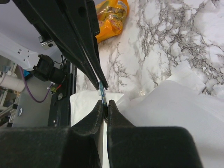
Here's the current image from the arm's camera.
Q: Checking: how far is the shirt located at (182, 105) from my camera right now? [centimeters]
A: It's about 27.3 cm away.
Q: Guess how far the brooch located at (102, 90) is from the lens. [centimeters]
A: That's 15.0 cm.
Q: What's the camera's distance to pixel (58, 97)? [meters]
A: Estimated at 0.567 m.
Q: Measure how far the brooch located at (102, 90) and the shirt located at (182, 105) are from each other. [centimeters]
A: 19.7 cm or so.
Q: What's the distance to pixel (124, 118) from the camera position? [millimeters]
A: I'd estimate 92 mm.
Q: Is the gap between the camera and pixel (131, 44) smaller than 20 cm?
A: No.
